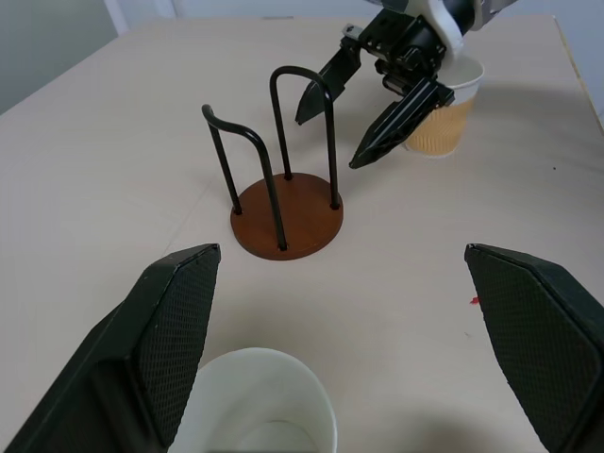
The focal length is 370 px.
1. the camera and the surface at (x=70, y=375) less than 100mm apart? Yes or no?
Yes
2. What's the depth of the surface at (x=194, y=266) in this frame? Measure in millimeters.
Around 84mm.
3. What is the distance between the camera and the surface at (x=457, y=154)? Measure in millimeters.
375mm, roughly.
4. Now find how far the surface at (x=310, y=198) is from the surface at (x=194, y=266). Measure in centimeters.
26.9cm or so.
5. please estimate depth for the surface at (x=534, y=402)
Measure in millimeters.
The surface at (x=534, y=402) sits about 74mm away.
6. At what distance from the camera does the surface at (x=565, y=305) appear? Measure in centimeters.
Estimated at 6.6cm.
